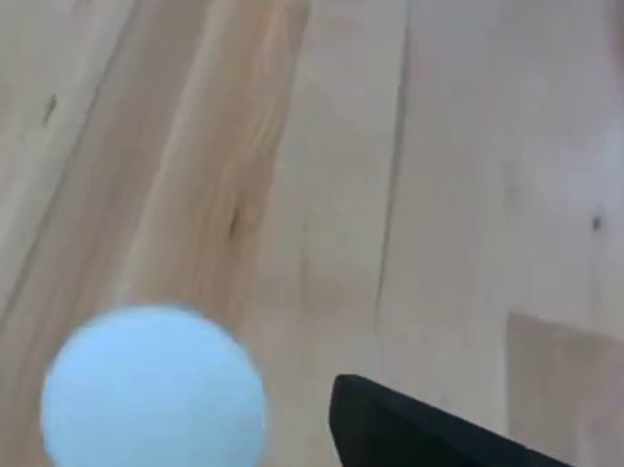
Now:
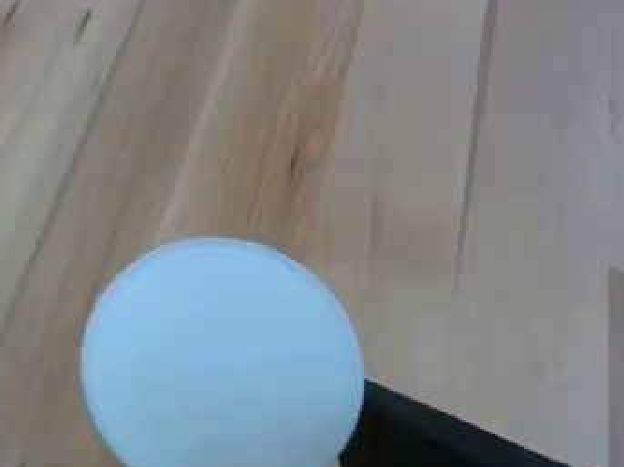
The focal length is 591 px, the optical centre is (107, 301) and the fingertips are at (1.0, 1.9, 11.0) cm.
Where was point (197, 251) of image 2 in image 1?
[141, 318]
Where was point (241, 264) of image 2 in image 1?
[174, 329]
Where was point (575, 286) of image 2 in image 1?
[478, 327]
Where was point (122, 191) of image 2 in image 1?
[83, 258]
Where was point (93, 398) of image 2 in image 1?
[51, 438]
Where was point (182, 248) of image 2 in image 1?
[130, 314]
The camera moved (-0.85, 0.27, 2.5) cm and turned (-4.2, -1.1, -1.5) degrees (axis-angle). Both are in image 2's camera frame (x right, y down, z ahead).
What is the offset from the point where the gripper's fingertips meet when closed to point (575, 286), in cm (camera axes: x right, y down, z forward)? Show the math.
Same point in image 1: (478, 327)
Lens distortion: small
With the camera's turn undone = (478, 327) rotated by (4.2, 1.1, 1.5) degrees = (493, 294)
Shift in x = 493 - 575 = -82 px
Pixels from centre = 493 - 107 = 386 px
Depth = (focal length * move right - pixels from centre * move ahead) / shift = (591 * (-0.85) - 386 * 2.5) / (-82) = (-502.35 - 965) / (-82) = -1467.35 / (-82) = 17.9 cm
Right of the camera: about 14.4 cm
Down from the camera: about -0.5 cm
Offset = (right, down, depth) - fingertips = (14.4, -0.5, 17.9) - (1.0, 1.9, 11.0) = (13.4, -2.4, 6.9) cm
Between the fingers? no
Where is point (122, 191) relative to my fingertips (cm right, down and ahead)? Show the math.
Same point in image 1: (83, 258)
Lens distortion: small
With the camera's turn undone = (83, 258) rotated by (4.2, 1.1, 1.5) degrees = (96, 214)
Shift in x = 96 - 122 = -26 px
Pixels from centre = 96 - 107 = -11 px
Depth = (focal length * move right - pixels from centre * move ahead) / shift = (591 * (-0.85) - (-11) * 2.5) / (-26) = (-502.35 - (-27.5)) / (-26) = -474.85 / (-26) = 18.3 cm
Right of the camera = (x - centre x) * depth / focal length = (122 - 107) * 18.3 / 591 = 0.5 cm
Down from the camera = (y - centre y) * depth / focal length = (191 - 301) * 18.3 / 591 = -3.4 cm
Offset = (right, down, depth) - fingertips = (0.5, -3.4, 18.3) - (1.0, 1.9, 11.0) = (-0.5, -5.3, 7.3) cm
Between the fingers? no
